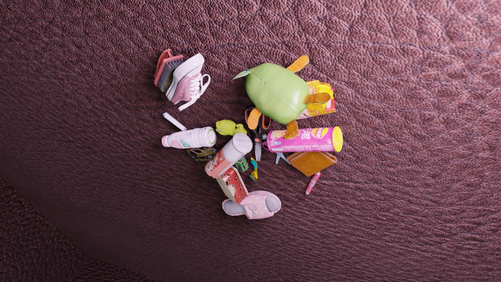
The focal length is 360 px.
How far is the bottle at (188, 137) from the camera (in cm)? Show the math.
Edges: (161, 140), (216, 136)
Real size across the line of sight ≈ 19.0 cm
Apparent size = sqrt((216 - 161)^2 + (140 - 136)^2) = 55 px
Distance from the camera = focal length * real size / apparent size = 360 * 19.0 / 55 = 124.4 cm
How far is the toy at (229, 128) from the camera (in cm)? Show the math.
Edges: (215, 129), (246, 131)
Real size across the line of sight ≈ 10.2 cm
Apparent size = sqrt((246 - 215)^2 + (131 - 129)^2) = 31 px
Distance from the camera = focal length * real size / apparent size = 360 * 10.2 / 31 = 118.5 cm
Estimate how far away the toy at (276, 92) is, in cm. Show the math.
Edges: (247, 121), (331, 95)
Real size across the line of sight ≈ 21.8 cm
Apparent size = sqrt((331 - 247)^2 + (121 - 95)^2) = 88 px
Distance from the camera = focal length * real size / apparent size = 360 * 21.8 / 88 = 89.2 cm
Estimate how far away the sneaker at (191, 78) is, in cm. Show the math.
Edges: (204, 59), (167, 97)
Real size across the line of sight ≈ 15.2 cm
Apparent size = sqrt((204 - 167)^2 + (97 - 59)^2) = 53 px
Distance from the camera = focal length * real size / apparent size = 360 * 15.2 / 53 = 103.2 cm
